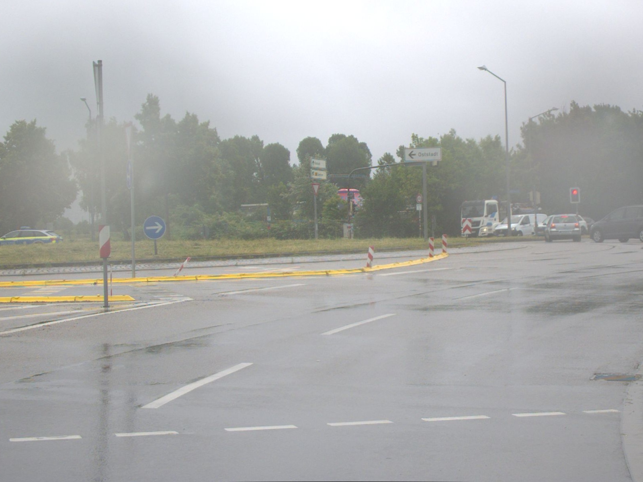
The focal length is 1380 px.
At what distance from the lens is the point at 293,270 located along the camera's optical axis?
102 ft

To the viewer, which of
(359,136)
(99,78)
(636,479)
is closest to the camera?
(636,479)

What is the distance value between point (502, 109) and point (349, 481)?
38161mm

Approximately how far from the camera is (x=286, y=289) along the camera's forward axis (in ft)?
79.8

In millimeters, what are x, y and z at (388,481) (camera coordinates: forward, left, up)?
(7627, -370, -1322)

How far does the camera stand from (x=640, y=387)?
39.0 ft

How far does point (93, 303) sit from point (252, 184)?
1416cm

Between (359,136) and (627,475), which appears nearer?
(627,475)

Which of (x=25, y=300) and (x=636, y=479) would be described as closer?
(x=636, y=479)

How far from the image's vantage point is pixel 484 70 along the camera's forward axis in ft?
148

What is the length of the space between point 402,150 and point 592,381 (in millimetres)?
33656

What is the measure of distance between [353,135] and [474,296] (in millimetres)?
6656

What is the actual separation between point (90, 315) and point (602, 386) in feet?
29.6

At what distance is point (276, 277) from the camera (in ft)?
92.7

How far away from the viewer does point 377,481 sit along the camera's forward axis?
25.4 ft

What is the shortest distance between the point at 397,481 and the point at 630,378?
5.33 m

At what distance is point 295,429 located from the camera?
9502 millimetres

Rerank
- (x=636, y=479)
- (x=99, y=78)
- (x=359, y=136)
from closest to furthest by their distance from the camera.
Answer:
1. (x=636, y=479)
2. (x=99, y=78)
3. (x=359, y=136)

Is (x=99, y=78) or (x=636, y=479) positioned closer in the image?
(x=636, y=479)

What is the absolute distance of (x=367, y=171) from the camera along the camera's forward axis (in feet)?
150

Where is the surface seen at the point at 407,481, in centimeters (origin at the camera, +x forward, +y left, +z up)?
(767, -48, -133)

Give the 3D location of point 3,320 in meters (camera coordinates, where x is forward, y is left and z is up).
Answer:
(18.59, 4.29, -1.06)

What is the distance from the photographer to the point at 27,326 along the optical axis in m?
17.6
